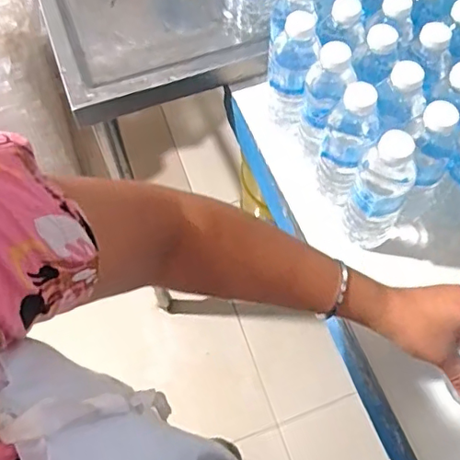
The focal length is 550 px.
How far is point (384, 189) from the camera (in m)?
0.531
